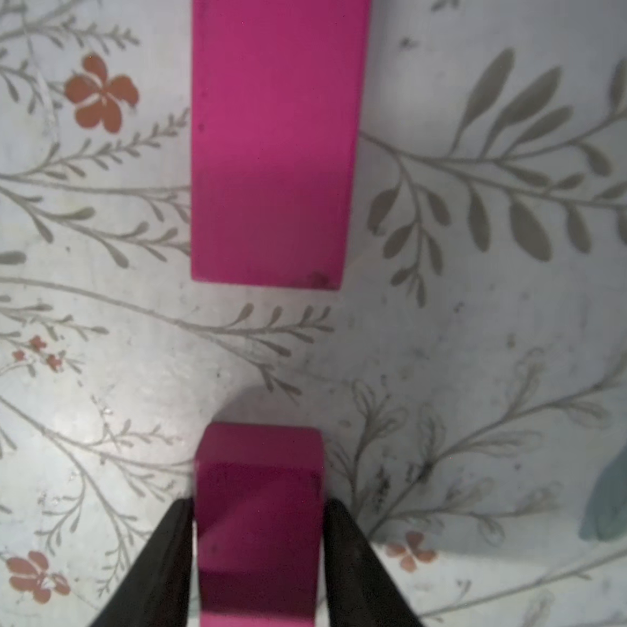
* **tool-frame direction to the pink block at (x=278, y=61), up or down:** up
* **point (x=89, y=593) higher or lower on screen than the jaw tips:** lower
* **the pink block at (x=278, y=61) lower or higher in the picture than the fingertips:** higher
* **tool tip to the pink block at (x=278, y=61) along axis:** 0.9 cm
